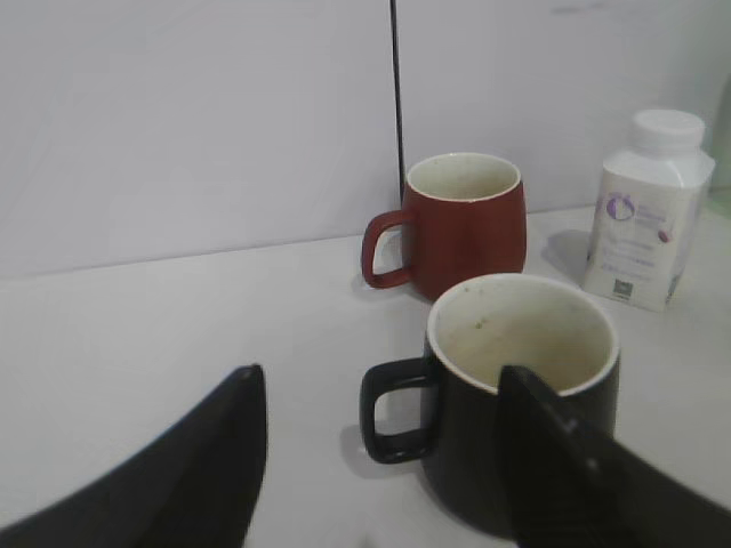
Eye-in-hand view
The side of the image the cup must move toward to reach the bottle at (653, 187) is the right.
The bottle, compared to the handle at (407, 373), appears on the right side in the image.
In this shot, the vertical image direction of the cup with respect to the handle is up.
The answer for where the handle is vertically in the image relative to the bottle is down.
